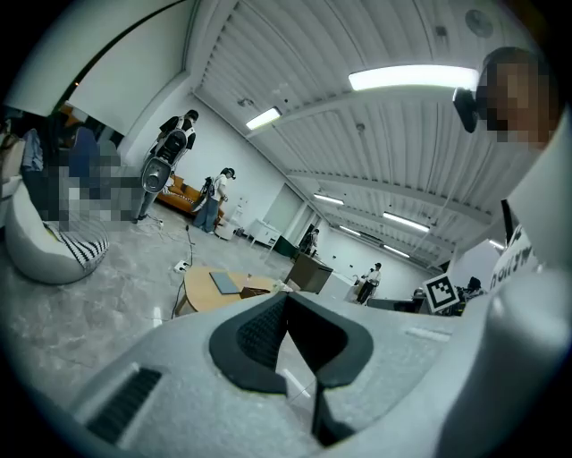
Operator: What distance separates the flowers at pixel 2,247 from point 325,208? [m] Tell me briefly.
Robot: I can't tell, because I don't see any flowers.
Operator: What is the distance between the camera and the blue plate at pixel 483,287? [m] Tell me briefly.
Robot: The camera can't see the blue plate from here.
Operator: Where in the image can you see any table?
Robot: 201,289
